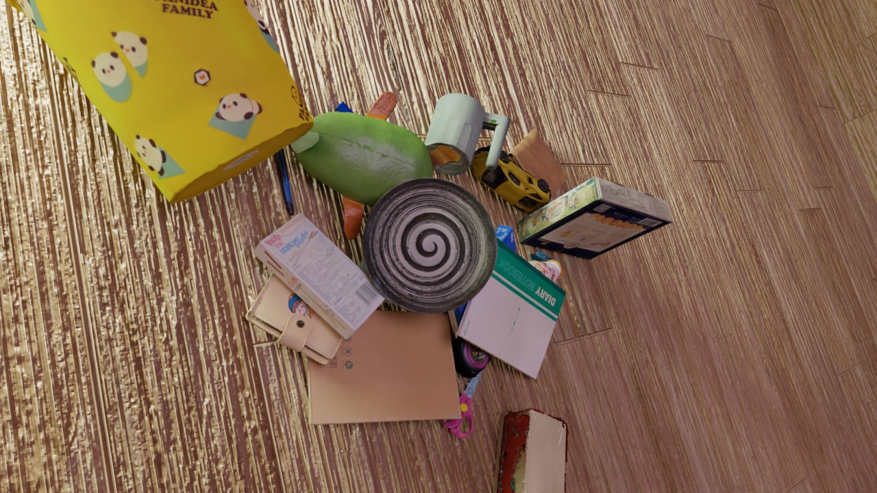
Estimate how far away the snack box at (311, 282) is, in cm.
78.1
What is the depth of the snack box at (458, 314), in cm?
90.5
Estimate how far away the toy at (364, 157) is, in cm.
86.8
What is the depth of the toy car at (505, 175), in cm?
104.5
